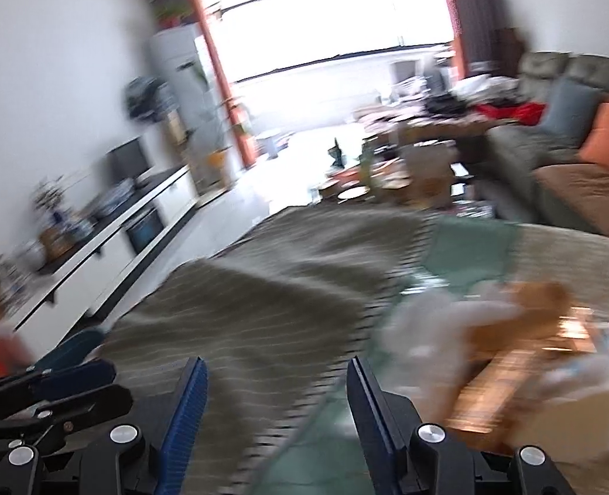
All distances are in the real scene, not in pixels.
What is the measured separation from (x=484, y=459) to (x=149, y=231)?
2474 millimetres

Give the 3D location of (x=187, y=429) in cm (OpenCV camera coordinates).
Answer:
(-3.1, 4.9, 8.5)

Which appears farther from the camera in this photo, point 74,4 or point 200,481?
point 74,4

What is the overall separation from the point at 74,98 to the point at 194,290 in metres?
2.565

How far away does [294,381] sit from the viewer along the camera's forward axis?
9.26 inches

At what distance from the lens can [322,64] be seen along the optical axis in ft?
14.397

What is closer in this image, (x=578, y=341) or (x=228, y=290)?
(x=578, y=341)

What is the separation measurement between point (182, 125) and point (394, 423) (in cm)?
348.9

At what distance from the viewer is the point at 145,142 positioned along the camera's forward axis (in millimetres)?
2854

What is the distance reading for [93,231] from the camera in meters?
1.875

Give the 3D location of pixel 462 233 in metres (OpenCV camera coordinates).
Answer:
(0.159, -0.016, 0.336)

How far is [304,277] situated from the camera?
1.054 feet

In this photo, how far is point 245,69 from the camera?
4.519m

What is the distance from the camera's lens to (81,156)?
2.120 meters

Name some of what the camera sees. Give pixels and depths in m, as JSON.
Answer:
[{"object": "low TV cabinet", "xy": [139, 222], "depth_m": 2.187}, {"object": "white paper", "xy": [432, 333], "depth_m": 0.192}, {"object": "wrapper", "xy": [530, 337], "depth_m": 0.168}]

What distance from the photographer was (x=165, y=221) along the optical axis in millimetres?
2481

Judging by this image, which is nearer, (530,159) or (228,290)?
(228,290)

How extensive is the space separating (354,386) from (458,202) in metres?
1.166
